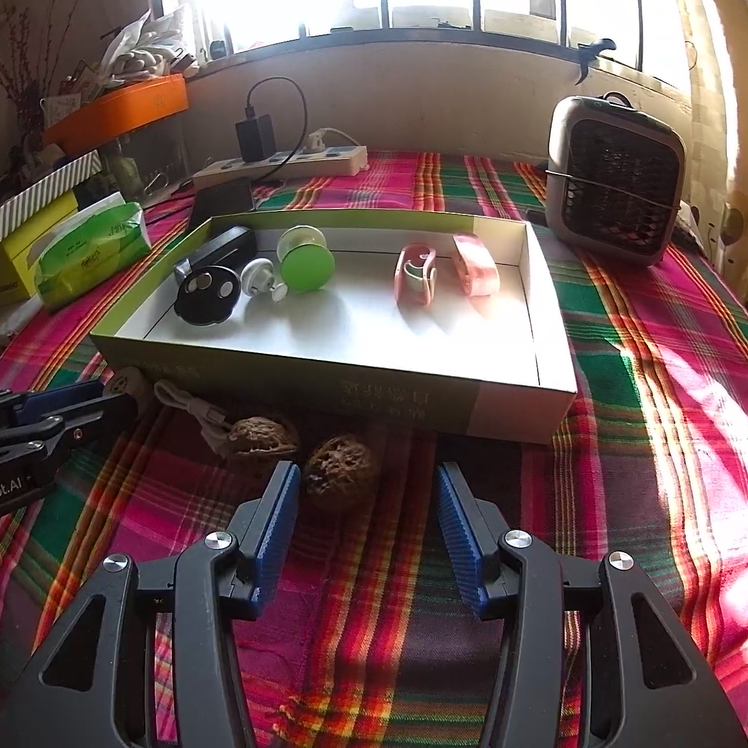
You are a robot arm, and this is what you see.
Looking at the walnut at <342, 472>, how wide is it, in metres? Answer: About 0.027 m, judging by the image.
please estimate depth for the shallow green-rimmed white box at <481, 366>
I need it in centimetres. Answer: Roughly 17.1 cm.
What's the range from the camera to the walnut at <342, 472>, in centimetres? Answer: It's about 11.7 cm away.
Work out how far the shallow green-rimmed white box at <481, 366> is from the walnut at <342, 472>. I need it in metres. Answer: 0.093 m or so.
